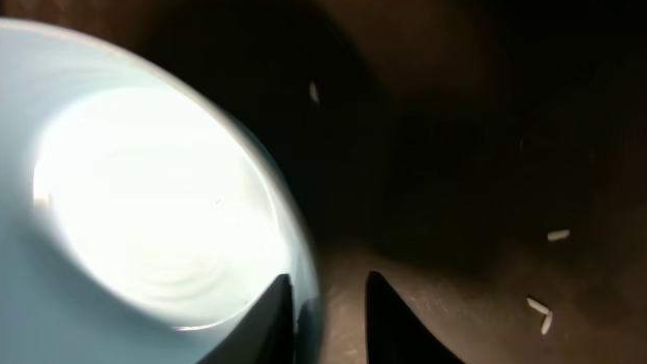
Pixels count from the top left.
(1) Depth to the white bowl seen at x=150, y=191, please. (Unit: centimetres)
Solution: Close to 12.2cm.
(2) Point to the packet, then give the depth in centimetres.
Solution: I don't see the packet anywhere in the frame.
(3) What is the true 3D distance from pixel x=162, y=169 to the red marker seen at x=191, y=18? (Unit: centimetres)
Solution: I don't see a red marker.
